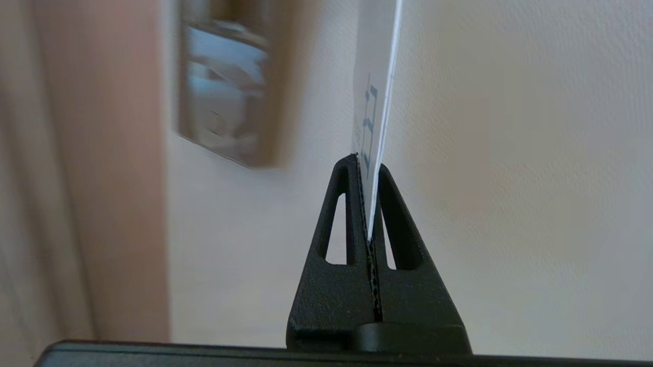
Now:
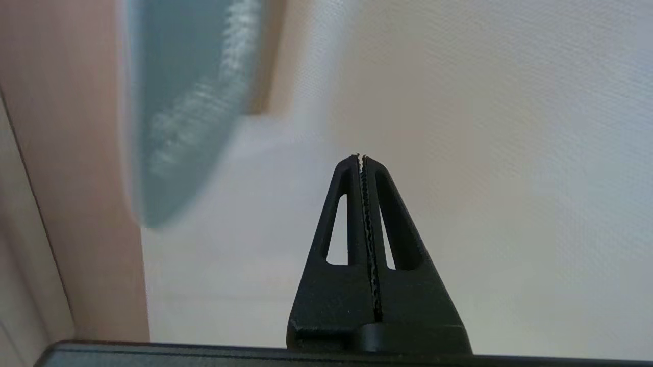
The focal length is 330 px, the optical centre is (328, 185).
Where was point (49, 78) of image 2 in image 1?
[100, 139]
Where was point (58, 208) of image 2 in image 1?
[98, 252]
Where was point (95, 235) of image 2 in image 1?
[129, 277]
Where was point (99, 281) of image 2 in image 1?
[129, 322]
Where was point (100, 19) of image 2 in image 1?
[145, 92]
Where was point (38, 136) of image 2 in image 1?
[87, 188]
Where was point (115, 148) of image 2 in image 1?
[151, 197]
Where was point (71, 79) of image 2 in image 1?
[118, 140]
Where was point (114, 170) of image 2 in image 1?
[149, 217]
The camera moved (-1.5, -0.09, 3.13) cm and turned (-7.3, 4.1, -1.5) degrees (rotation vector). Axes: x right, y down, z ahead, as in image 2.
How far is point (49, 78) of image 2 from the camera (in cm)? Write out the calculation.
In image 1: (100, 139)
Lens distortion: small
Corrected for the turn = (100, 139) rotated by (7.3, -4.1, 1.5) degrees = (58, 84)
Parallax in x = 58 - 49 = 9 px, too small to triangulate
Depth ≈ 35.7 cm
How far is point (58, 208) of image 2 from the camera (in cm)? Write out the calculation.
In image 1: (98, 252)
Lens distortion: small
Corrected for the turn = (98, 252) rotated by (7.3, -4.1, 1.5) degrees = (64, 205)
Parallax in x = 64 - 58 = 6 px, too small to triangulate
Depth ≈ 49.7 cm
